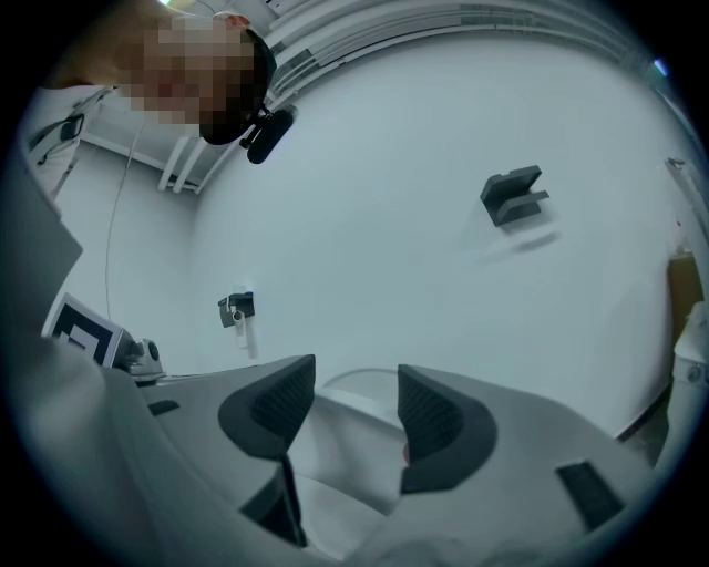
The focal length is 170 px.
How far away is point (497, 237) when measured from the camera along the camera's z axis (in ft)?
1.152

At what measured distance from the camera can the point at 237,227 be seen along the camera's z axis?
2.758ft

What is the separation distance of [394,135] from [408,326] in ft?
2.183

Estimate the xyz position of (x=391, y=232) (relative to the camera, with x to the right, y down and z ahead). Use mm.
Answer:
(102, -140, 472)

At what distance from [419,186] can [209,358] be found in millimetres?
1547

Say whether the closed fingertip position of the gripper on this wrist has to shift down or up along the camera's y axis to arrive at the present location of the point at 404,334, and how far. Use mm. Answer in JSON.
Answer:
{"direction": "down", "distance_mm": 94}

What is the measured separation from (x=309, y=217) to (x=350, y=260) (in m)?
0.257

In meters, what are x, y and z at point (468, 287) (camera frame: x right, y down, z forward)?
(0.279, 0.019, 0.374)

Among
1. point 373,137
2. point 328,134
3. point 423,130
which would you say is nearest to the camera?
point 423,130

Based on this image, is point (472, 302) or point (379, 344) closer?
point (472, 302)

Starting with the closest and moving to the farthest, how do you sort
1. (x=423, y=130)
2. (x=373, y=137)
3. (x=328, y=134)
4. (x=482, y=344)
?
(x=482, y=344) < (x=423, y=130) < (x=373, y=137) < (x=328, y=134)

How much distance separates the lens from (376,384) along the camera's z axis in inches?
7.08

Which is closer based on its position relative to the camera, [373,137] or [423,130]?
[423,130]

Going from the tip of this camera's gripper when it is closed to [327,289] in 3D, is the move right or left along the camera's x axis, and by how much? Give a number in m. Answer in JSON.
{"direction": "left", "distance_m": 0.088}

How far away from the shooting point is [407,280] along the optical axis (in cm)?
44.0

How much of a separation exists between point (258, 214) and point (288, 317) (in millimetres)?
565

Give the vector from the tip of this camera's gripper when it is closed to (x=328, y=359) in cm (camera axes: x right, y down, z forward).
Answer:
(-8.5, 20.6, 40.3)

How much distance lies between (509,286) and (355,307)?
1.383ft

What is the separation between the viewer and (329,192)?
1.913ft

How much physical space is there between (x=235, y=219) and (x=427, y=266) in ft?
3.578

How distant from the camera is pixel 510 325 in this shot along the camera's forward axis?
0.320 m

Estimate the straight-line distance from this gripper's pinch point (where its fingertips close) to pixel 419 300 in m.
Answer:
0.358

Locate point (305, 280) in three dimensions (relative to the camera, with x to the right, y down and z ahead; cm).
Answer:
(-18.3, 0.3, 57.9)

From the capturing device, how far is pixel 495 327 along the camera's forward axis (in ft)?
1.098

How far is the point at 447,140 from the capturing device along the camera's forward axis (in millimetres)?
422

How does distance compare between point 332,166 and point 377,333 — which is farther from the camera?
point 332,166

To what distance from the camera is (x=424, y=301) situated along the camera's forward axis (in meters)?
0.415
